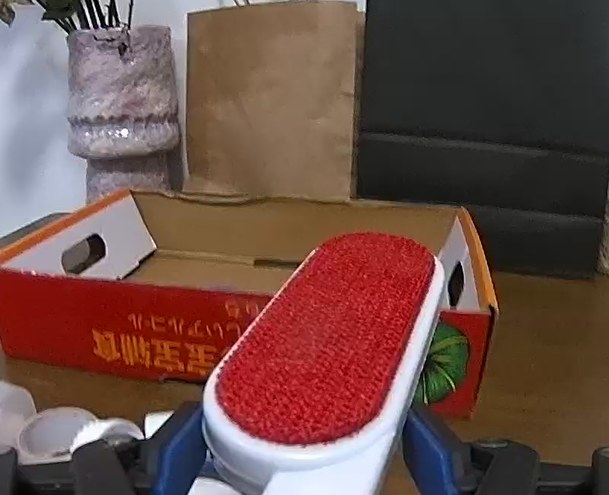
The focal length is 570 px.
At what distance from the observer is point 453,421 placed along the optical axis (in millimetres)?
306

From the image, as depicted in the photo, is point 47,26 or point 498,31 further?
point 47,26

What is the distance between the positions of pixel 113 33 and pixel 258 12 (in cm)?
15.9

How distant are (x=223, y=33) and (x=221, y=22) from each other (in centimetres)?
1.4

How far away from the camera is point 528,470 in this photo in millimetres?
83

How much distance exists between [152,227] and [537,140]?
0.388 metres

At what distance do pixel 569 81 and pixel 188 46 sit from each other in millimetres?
425

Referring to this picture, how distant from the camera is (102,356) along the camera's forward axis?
34.2cm

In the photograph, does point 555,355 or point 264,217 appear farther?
point 264,217

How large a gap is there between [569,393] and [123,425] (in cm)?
27.2

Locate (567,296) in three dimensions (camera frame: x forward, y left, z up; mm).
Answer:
(484, -244, -43)

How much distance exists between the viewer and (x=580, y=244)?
0.519m

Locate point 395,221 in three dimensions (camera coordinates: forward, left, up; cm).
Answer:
(50.7, -8.2, 2.3)

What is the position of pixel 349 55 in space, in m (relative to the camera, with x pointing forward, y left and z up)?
(0.574, -0.047, 0.203)

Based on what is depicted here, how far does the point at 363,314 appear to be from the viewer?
0.521 ft

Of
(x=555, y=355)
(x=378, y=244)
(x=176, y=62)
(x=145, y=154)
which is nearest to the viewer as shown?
(x=378, y=244)

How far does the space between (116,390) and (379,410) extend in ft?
0.828

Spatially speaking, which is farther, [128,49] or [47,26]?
[47,26]

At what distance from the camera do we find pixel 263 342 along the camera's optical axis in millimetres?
150

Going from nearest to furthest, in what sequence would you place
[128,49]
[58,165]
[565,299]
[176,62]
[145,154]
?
[565,299] → [128,49] → [145,154] → [176,62] → [58,165]

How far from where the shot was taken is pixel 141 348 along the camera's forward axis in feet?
1.091

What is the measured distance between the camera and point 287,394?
0.128m

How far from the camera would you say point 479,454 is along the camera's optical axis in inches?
3.75
